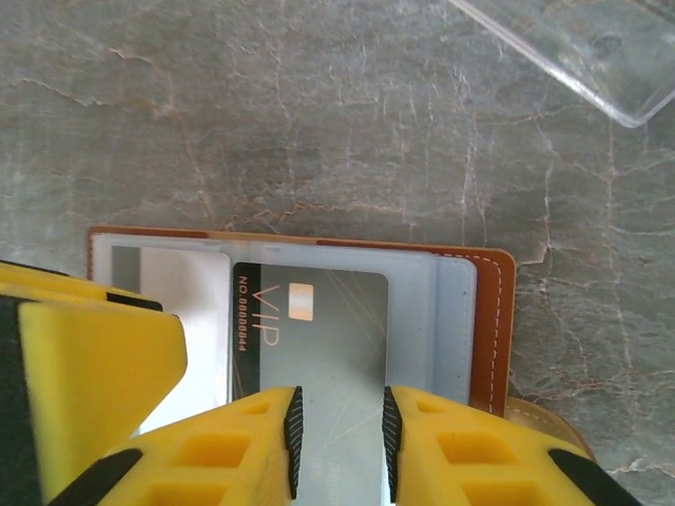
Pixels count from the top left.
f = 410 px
What's the camera's distance to the thin card at x=308, y=326? [metres] A rough figure will do.
Answer: The thin card at x=308, y=326 sits about 0.12m away.
In this picture, the thin card at x=308, y=326 is left of the gripper or right?
Answer: Looks like left.
